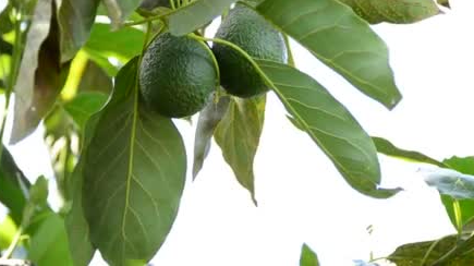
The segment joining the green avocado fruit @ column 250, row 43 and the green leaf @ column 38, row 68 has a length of twenty-three centimetres.
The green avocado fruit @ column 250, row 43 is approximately seven centimetres in width.
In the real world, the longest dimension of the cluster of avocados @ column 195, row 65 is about fourteen centimetres.
